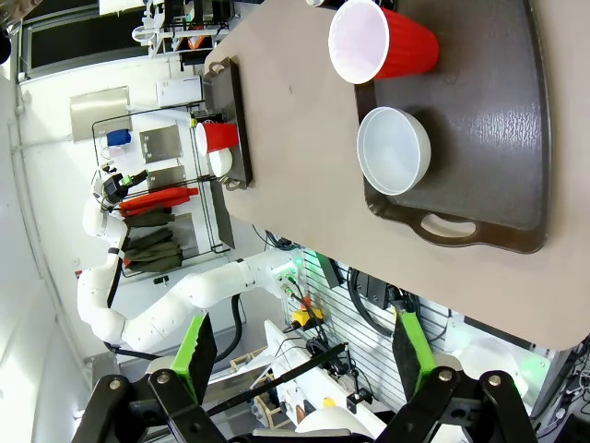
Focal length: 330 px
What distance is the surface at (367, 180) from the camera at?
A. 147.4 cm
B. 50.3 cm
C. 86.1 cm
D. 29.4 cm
B. 50.3 cm
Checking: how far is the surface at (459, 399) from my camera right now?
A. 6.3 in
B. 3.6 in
B. 3.6 in
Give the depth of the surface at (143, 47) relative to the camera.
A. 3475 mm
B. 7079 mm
A. 3475 mm
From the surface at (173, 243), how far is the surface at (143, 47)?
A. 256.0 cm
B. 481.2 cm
A. 256.0 cm
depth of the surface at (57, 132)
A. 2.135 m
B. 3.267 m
B. 3.267 m
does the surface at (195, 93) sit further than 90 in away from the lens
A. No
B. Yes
B. Yes
